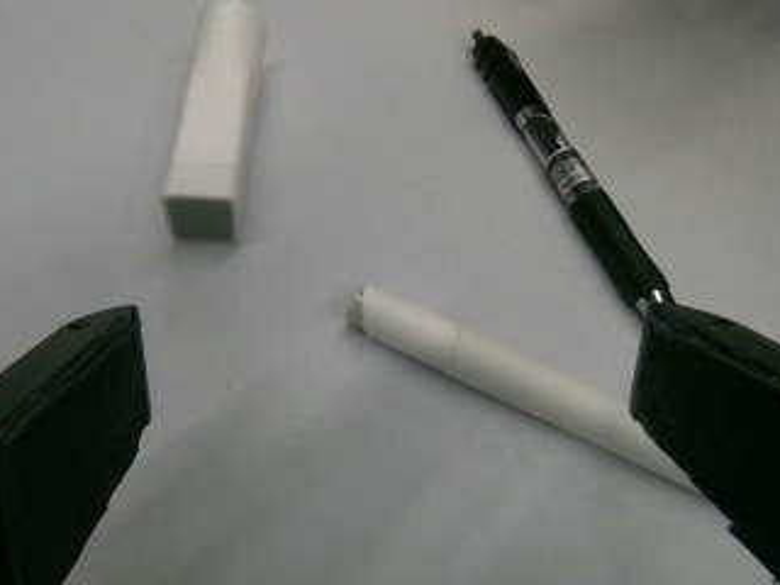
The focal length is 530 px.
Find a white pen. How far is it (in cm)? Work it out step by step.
Position in the image: (396, 322)
Opposite edges: (517, 405), (537, 363)
Span in pixels = √((537 - 517)² + (405 - 363)²) = 47 px
Physical span ≈ 1.2 cm
Distance from the camera = focal length · physical span / span in pixels = 530 · 1.2 / 47 = 13.5 cm
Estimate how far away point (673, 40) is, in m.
0.246
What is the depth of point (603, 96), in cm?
21.4
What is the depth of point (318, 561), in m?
0.111
